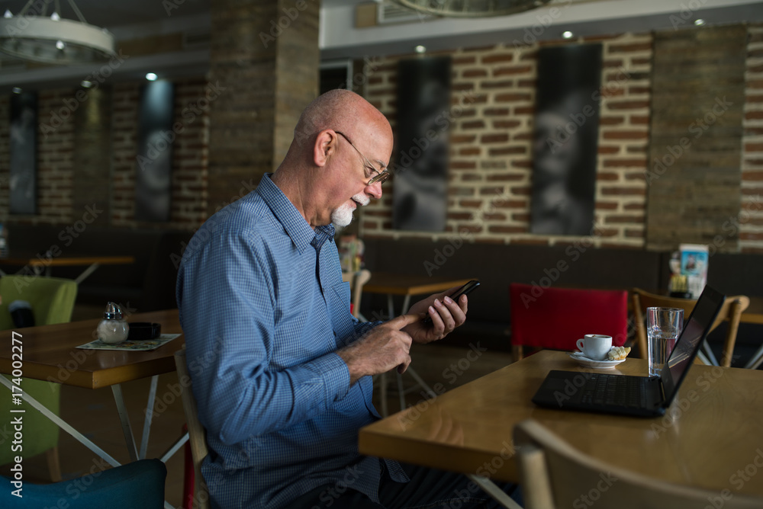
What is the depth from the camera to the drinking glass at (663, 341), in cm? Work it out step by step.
Opposite edges: (660, 306), (660, 376)
Physical size parallel to the image plane: about 15.9 cm
Size in pixels = 376 - 306 = 70 px
Focal length: about 660 px
Depth = focal length * physical size / size in pixels = 660 * 15.9 / 70 = 149.9 cm
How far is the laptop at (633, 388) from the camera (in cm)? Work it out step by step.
Opposite edges: (532, 401), (725, 296)
Physical size parallel to the image plane: about 40.6 cm
Size in pixels = sqrt((725 - 532)^2 + (401 - 296)^2) = 220 px
Depth = focal length * physical size / size in pixels = 660 * 40.6 / 220 = 121.8 cm
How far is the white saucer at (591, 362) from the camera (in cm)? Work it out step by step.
Opposite edges: (567, 352), (624, 361)
Physical size parallel to the image plane: about 13.4 cm
Size in pixels = sqrt((624 - 567)^2 + (361 - 352)^2) = 58 px
Depth = focal length * physical size / size in pixels = 660 * 13.4 / 58 = 152.5 cm
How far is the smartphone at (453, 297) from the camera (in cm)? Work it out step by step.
Opposite edges: (423, 322), (477, 279)
Physical size parallel to the image plane: about 16.8 cm
Size in pixels = sqrt((477 - 423)^2 + (322 - 279)^2) = 69 px
Depth = focal length * physical size / size in pixels = 660 * 16.8 / 69 = 160.7 cm
